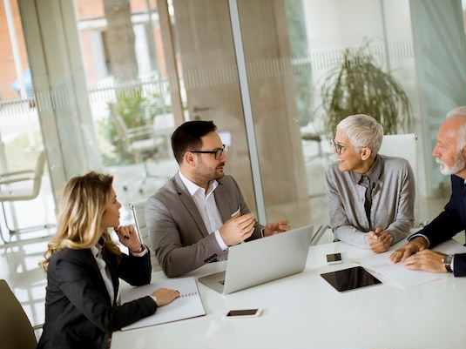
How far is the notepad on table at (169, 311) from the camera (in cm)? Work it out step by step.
Edge pixels: (121, 329), (205, 312)
True span across the line of sight ≈ 31.1 cm
Span in the image = √((205 − 121)² + (329 − 312)²) = 86 px
Focal length ≈ 630 px
Distance = focal length × true span ÷ span in the image = 630 × 31.1 ÷ 86 = 227.8 cm
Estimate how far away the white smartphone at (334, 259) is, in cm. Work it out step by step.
Edge pixels: (326, 258), (342, 258)
True span across the line of sight ≈ 6.5 cm
Span in the image = 342 − 326 = 16 px
Distance = focal length × true span ÷ span in the image = 630 × 6.5 ÷ 16 = 255.9 cm
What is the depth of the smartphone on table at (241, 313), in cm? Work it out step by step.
Edge pixels: (225, 314), (262, 312)
True span across the line of sight ≈ 12.1 cm
Span in the image = √((262 − 225)² + (314 − 312)²) = 37 px
Distance = focal length × true span ÷ span in the image = 630 × 12.1 ÷ 37 = 206.0 cm
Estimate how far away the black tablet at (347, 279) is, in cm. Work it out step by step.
Edge pixels: (320, 274), (381, 283)
True span across the line of sight ≈ 22.8 cm
Span in the image = √((381 − 320)² + (283 − 274)²) = 62 px
Distance = focal length × true span ÷ span in the image = 630 × 22.8 ÷ 62 = 231.7 cm
